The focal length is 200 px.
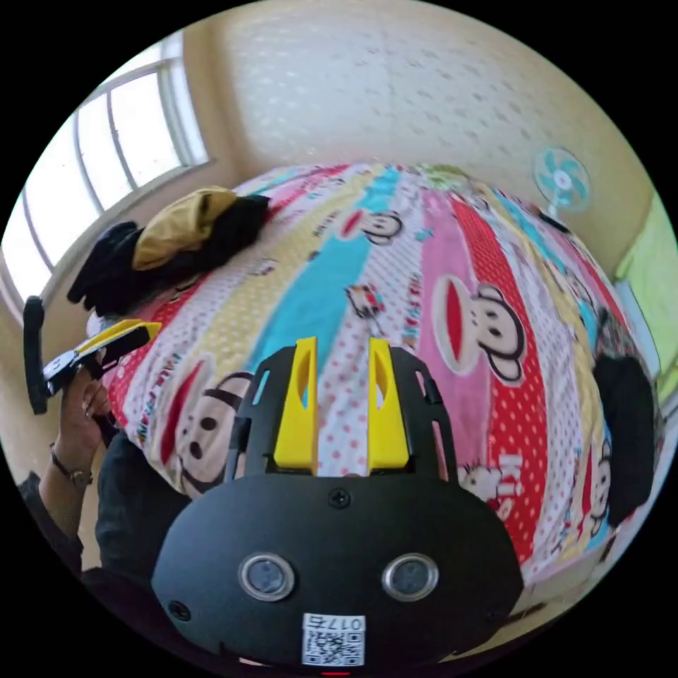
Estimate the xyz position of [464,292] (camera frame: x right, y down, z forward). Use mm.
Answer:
(218, -94, 302)

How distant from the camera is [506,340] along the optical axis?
0.24 meters

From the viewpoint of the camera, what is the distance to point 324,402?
226 mm

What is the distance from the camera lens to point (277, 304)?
1.013 feet

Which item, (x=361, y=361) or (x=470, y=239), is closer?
(x=361, y=361)

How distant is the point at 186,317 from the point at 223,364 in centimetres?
16.3

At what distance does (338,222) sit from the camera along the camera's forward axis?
0.46m

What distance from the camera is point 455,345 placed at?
9.77 inches

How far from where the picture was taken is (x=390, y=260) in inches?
14.21

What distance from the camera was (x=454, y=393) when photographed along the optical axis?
21.3 centimetres

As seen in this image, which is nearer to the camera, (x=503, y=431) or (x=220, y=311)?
(x=503, y=431)

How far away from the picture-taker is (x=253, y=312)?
302 millimetres

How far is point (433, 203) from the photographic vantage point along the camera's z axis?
0.54 meters

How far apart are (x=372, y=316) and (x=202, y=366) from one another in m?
0.26

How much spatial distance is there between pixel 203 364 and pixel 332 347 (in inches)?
7.58

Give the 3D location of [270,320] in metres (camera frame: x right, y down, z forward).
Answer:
(-0.106, -0.039, 0.292)

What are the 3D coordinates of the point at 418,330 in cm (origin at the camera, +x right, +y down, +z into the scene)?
(11.1, -2.1, 26.8)

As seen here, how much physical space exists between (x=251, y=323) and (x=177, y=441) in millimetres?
204

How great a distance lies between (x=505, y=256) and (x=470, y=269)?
0.15m

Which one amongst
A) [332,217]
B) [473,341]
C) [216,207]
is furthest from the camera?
[332,217]

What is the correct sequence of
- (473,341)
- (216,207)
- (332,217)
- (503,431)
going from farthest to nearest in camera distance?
(332,217)
(216,207)
(473,341)
(503,431)

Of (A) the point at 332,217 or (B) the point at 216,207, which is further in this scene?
(A) the point at 332,217

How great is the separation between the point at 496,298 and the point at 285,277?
1.277 ft
